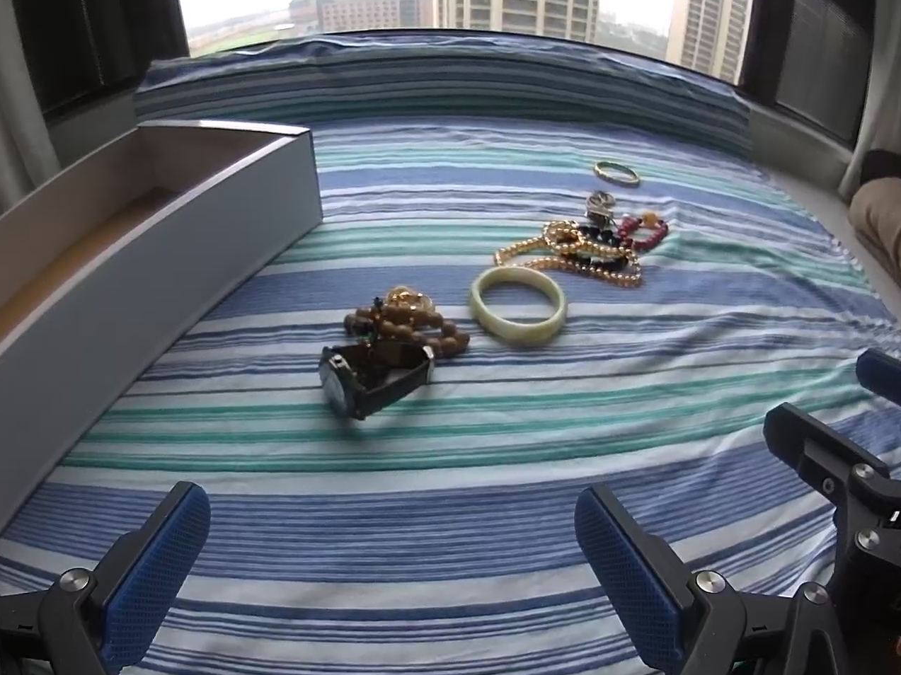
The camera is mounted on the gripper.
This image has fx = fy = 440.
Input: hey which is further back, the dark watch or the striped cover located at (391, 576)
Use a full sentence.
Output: Between the striped cover located at (391, 576) and the dark watch, the one that lies farther from the camera is the dark watch.
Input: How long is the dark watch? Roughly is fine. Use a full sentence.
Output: Lengthwise, the dark watch comes in at around 67mm.
